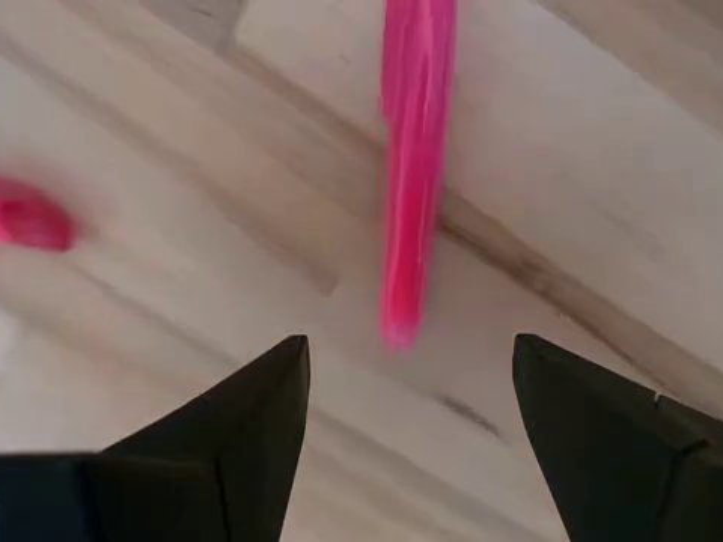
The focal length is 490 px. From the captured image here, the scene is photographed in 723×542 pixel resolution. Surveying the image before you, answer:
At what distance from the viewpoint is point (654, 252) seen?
4.63 inches

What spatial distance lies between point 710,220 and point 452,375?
74mm

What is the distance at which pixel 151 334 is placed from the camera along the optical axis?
141mm

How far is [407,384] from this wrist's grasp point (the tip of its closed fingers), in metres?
0.029

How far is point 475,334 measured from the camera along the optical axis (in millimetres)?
129

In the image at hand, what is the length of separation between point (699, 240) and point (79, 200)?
6.23 inches

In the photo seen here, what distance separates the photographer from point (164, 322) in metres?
0.139

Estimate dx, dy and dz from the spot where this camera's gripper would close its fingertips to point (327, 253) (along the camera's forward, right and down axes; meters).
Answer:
(0.018, -0.021, -0.025)

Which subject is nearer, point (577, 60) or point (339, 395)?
point (577, 60)

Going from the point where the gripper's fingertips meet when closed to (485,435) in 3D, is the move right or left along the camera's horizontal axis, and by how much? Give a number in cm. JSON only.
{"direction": "right", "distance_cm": 2.3}

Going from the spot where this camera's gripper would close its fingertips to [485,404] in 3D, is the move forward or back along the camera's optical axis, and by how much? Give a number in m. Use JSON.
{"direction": "forward", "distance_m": 0.026}

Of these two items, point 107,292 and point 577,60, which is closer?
point 577,60

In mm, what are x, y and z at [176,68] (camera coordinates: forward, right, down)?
(118, -44, -49)

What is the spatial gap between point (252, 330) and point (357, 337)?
1.17 inches

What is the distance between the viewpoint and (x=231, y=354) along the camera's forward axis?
0.140 meters

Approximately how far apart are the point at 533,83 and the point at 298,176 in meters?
0.059

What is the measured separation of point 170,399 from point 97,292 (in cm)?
3.8

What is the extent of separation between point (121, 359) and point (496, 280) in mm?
109

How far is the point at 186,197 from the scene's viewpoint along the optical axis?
0.127 meters

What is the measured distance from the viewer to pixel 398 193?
113mm

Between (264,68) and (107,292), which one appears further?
(107,292)

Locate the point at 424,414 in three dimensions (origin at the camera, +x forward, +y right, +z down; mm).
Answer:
(138, 18, 41)

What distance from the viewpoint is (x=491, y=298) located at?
0.126m

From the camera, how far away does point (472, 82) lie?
0.365ft

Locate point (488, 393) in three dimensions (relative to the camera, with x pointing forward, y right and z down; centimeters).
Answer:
(13.4, 3.5, 3.4)
